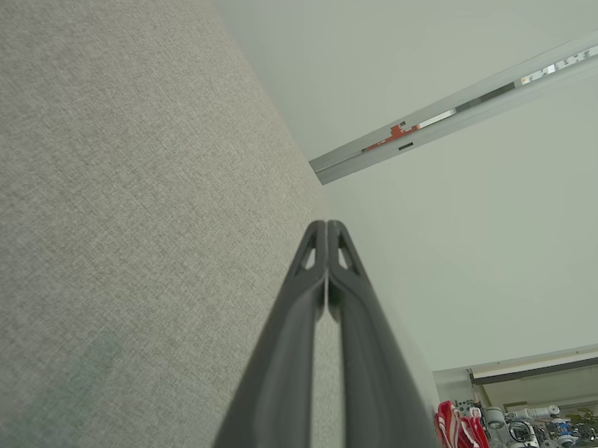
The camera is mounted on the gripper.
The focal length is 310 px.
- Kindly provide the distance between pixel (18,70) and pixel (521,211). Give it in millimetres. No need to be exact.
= 930
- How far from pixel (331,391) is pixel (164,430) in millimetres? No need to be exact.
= 163
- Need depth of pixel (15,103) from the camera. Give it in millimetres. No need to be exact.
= 143
